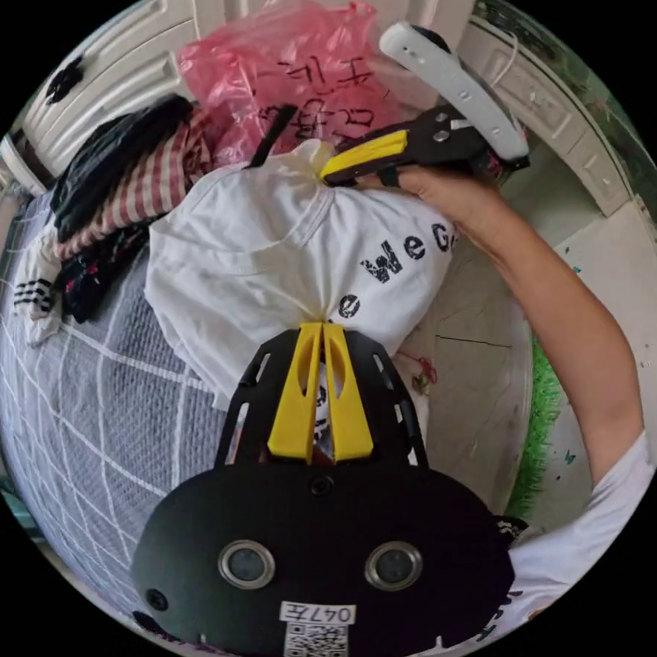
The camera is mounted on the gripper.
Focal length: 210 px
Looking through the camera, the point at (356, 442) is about 6.4 cm away.
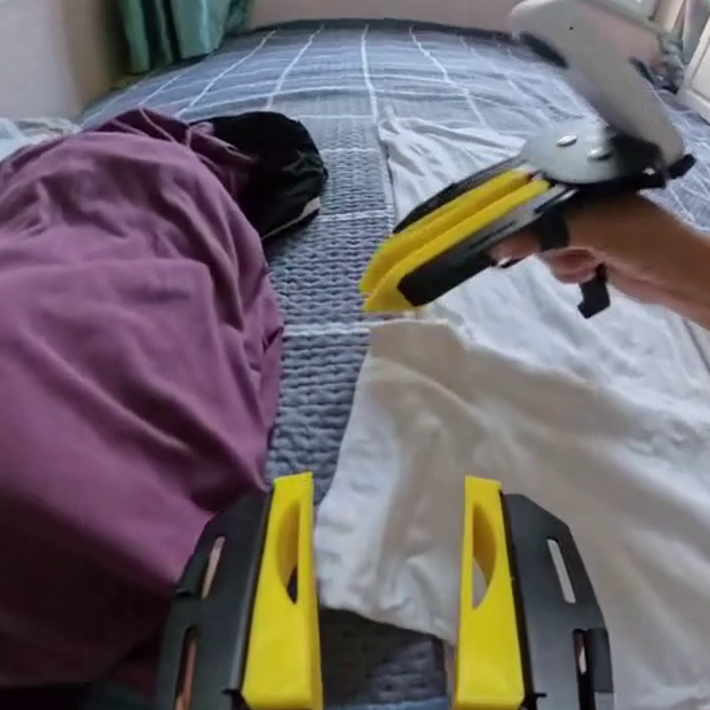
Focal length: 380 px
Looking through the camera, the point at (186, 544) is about 14.0 cm away.
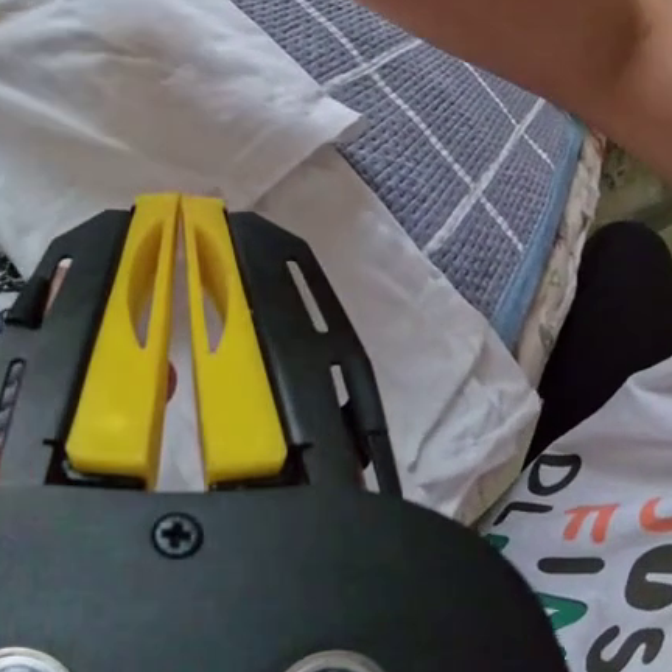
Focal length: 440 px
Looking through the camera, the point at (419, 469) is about 26.9 cm away.
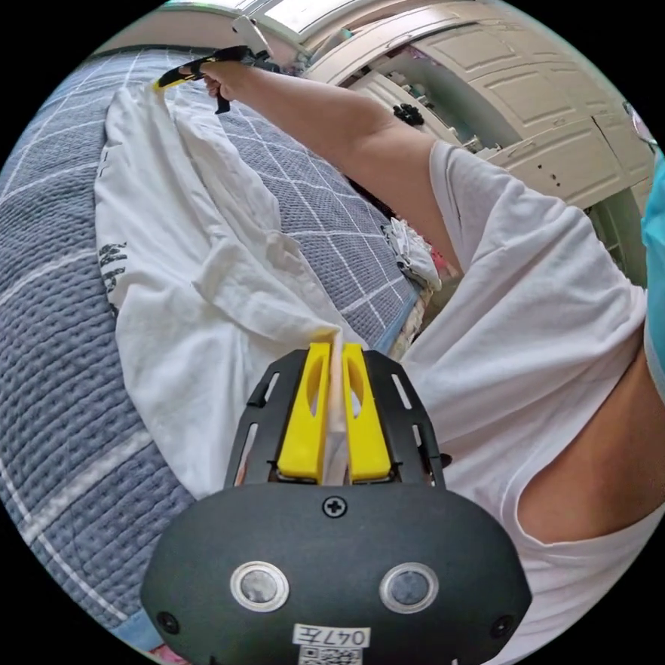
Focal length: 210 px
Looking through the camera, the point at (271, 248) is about 24.8 cm away.
